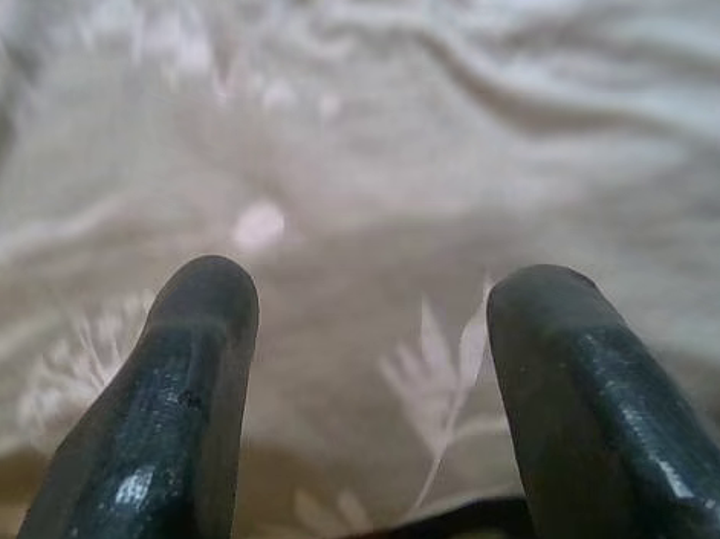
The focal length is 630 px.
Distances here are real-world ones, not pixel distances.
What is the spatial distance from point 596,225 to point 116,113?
0.697ft

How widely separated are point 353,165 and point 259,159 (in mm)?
41

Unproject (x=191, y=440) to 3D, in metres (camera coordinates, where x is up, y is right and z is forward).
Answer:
(-0.017, -0.017, 0.060)

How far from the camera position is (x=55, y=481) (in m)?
0.06

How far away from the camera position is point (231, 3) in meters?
0.30

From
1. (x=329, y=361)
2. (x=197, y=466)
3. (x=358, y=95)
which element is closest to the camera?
(x=197, y=466)

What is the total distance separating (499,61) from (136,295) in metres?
0.19

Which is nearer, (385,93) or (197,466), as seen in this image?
(197,466)

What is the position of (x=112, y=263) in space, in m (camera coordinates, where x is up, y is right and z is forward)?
(0.002, -0.103, 0.252)

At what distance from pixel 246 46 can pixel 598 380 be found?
26.0 centimetres

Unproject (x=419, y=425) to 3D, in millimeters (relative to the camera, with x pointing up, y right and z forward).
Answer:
(-60, 22, 242)

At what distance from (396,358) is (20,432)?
150 millimetres

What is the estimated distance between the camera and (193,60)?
285 mm

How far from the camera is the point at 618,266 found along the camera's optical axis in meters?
0.25

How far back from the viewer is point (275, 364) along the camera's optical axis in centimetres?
24.1

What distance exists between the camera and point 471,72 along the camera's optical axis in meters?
0.28

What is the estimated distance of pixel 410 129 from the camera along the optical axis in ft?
0.89

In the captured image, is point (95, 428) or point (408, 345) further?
point (408, 345)

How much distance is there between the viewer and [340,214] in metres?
0.26

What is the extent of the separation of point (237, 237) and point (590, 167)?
0.15m

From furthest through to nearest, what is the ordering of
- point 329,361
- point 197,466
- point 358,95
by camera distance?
point 358,95 > point 329,361 > point 197,466

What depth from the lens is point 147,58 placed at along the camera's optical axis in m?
0.29
